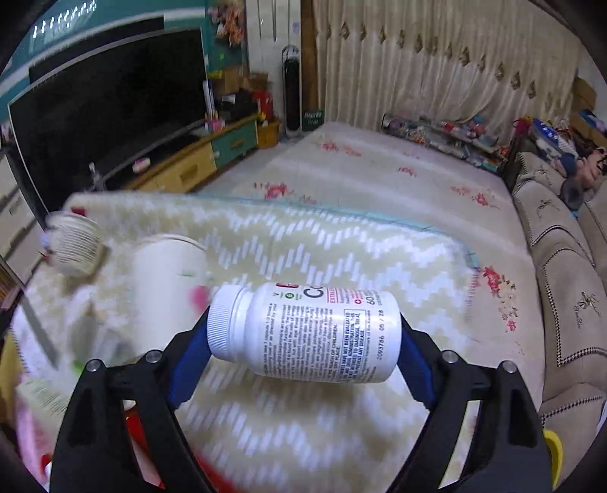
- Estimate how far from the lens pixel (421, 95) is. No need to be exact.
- 71 in from the camera.
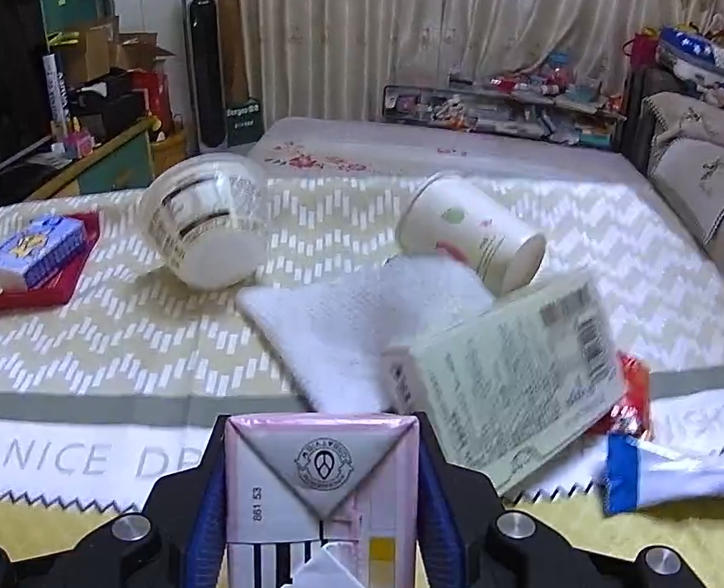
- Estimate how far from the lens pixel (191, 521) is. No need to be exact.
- 3 in from the camera.
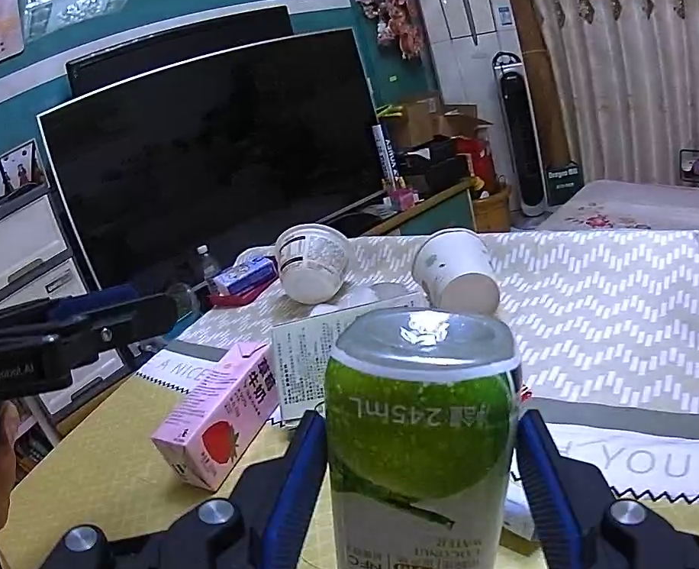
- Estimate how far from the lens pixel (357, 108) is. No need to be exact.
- 84 in from the camera.
